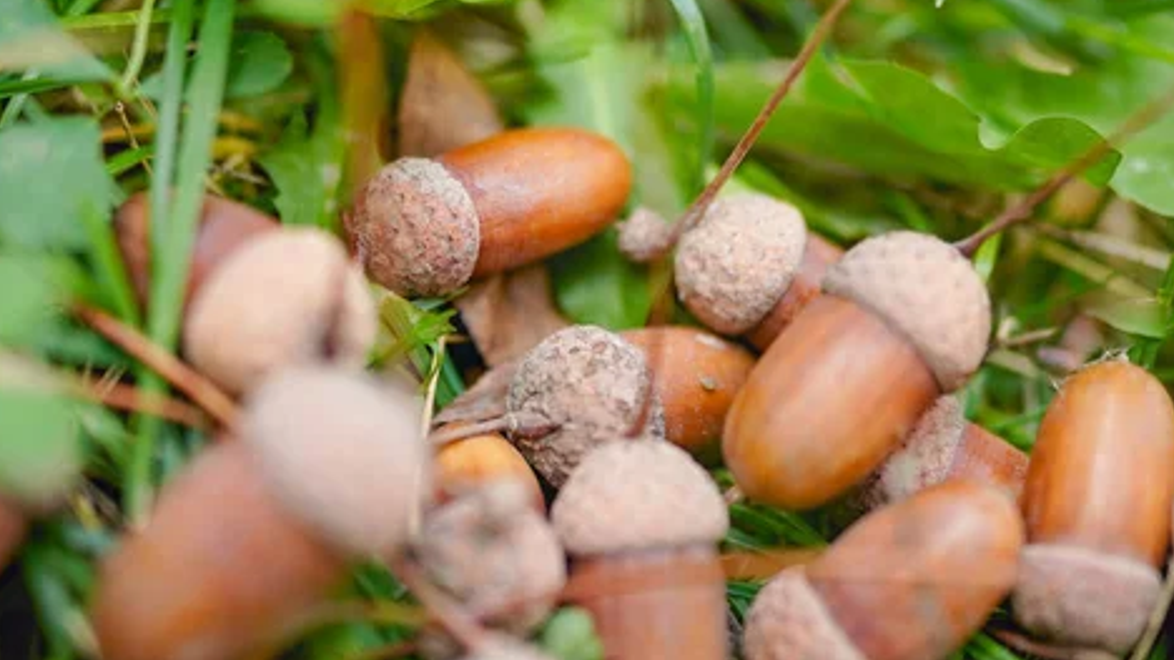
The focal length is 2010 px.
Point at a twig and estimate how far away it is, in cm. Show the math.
Location: (159, 362)
Edge pixels: (76, 304), (232, 415)
Span in the image = sqrt((232 - 76)^2 + (415 - 304)^2) = 191 px
Actual span: about 1.6 cm
Depth = focal length * actual span / span in the image = 2010 * 1.6 / 191 = 16.8 cm
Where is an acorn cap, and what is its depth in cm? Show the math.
Location: (339, 455)
Edge pixels: (269, 377), (410, 533)
Span in the image = sqrt((410 - 269)^2 + (533 - 377)^2) = 210 px
Actual span: about 1.6 cm
Depth = focal length * actual span / span in the image = 2010 * 1.6 / 210 = 15.3 cm
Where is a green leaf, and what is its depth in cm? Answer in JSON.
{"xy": [38, 181], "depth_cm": 17.4}
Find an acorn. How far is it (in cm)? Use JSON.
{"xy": [262, 528], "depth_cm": 15.5}
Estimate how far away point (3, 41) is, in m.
0.182
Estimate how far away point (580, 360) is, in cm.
19.2
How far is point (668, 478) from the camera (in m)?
0.175
